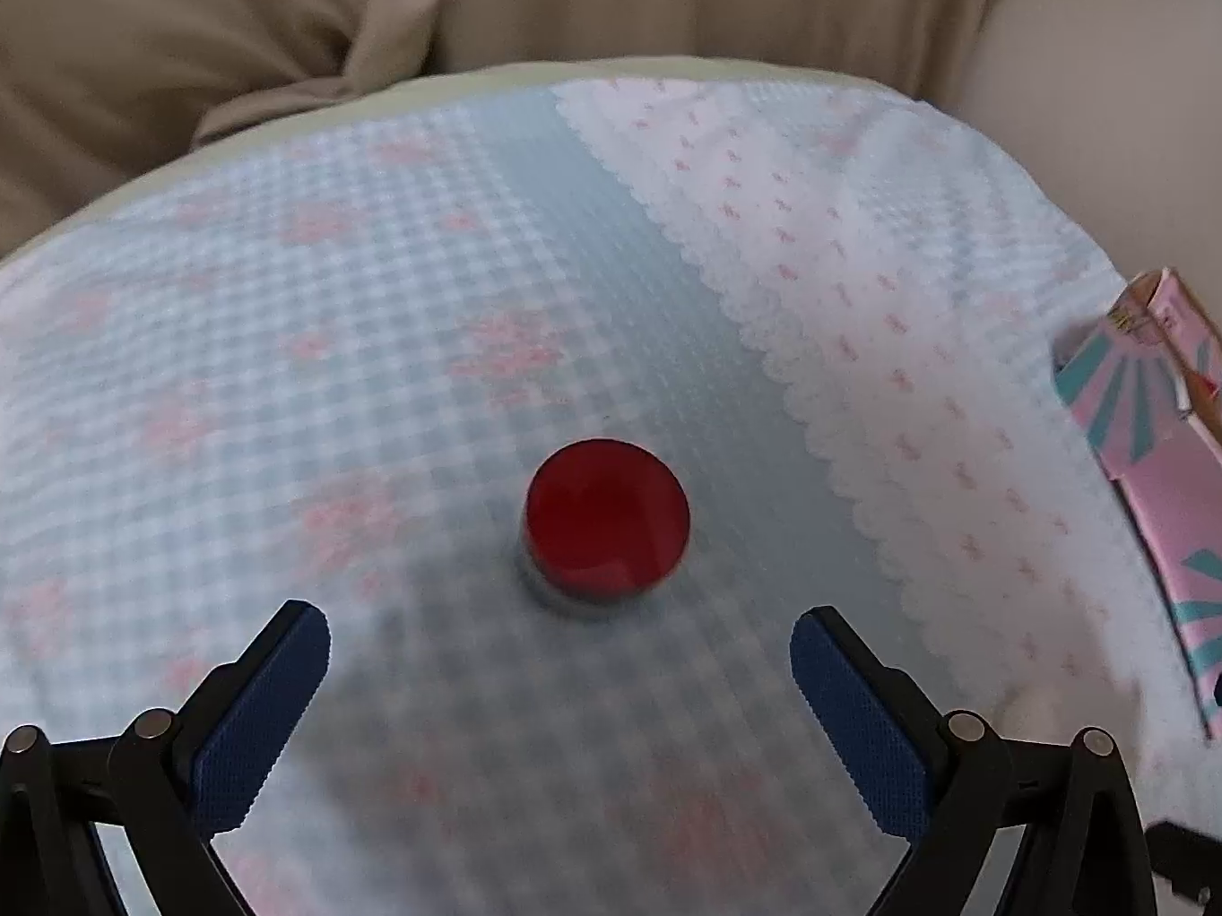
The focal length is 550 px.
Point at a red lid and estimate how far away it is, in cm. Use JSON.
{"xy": [607, 528], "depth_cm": 17.2}
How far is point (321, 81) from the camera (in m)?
0.426
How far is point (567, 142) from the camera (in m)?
0.355
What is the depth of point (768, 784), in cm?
15.7
